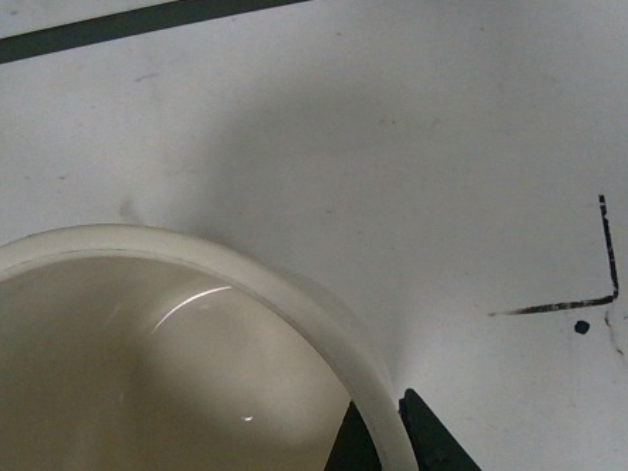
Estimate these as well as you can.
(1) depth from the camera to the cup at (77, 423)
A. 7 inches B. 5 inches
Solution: B
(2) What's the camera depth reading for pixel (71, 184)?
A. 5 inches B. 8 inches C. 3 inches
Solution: B
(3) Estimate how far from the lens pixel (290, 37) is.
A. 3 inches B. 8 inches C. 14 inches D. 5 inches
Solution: B
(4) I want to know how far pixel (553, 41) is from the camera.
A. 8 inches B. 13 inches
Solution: A
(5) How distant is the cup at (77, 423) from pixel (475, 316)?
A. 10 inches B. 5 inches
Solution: B
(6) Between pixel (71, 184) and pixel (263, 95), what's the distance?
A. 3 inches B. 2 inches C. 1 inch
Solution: A
